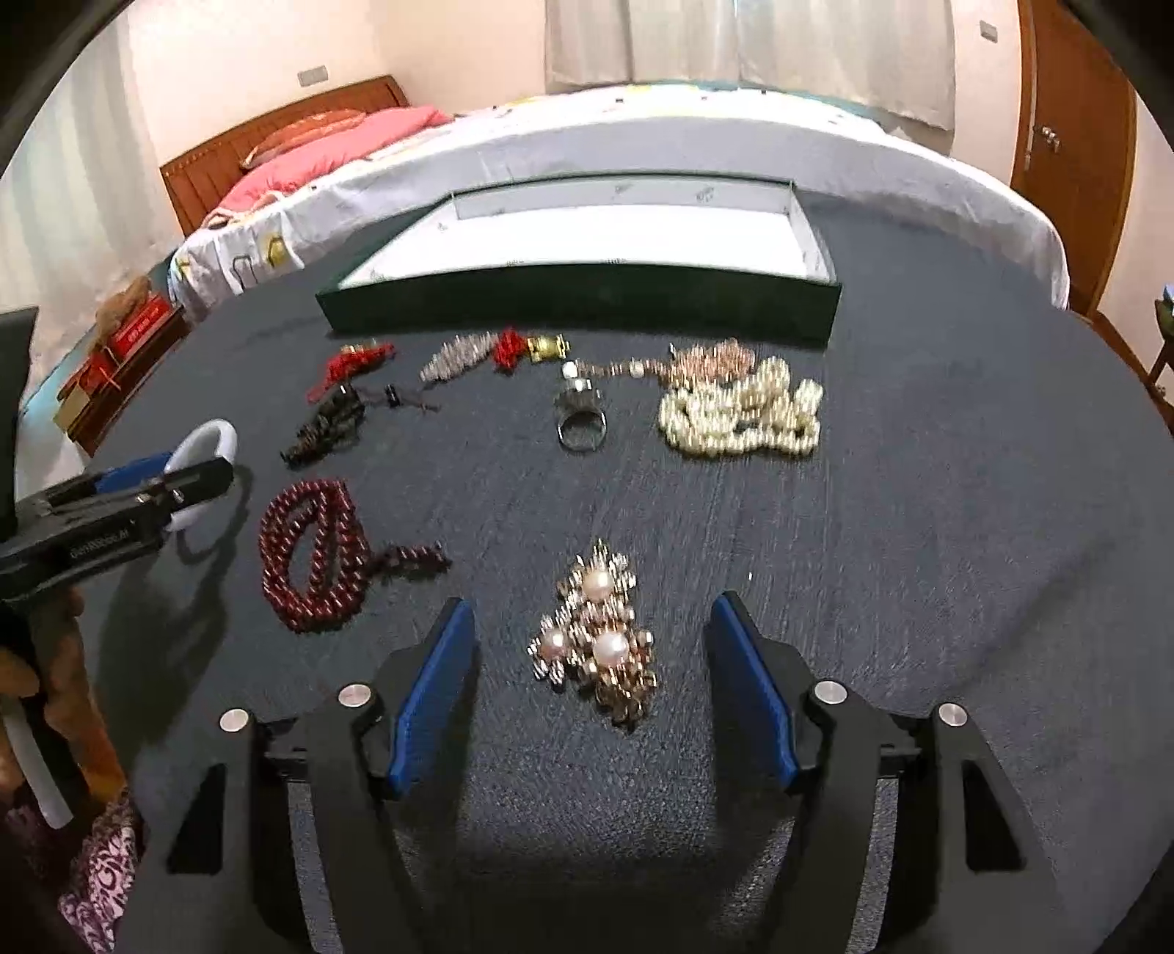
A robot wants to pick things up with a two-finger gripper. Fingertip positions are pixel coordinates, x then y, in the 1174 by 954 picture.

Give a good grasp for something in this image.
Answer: [[515, 412], [646, 398]]

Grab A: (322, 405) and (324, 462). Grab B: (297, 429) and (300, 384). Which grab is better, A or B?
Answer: A

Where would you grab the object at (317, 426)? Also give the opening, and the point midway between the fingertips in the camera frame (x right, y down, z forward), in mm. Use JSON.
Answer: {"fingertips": [[280, 477], [366, 386]], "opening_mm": 69, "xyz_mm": [-141, -32, 202]}

